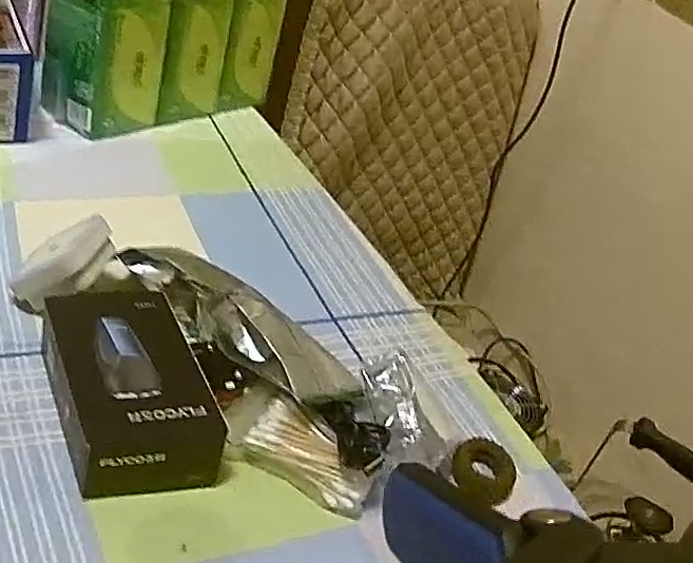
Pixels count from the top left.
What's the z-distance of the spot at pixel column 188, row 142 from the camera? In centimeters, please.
75.5 centimeters, roughly.

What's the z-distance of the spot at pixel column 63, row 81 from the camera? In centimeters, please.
69.4 centimeters, roughly.

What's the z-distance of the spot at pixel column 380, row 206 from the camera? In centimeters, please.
110.5 centimeters, roughly.

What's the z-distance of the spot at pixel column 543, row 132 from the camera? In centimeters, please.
113.3 centimeters, roughly.

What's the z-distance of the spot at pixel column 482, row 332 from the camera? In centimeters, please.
122.9 centimeters, roughly.

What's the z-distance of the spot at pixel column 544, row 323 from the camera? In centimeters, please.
116.6 centimeters, roughly.

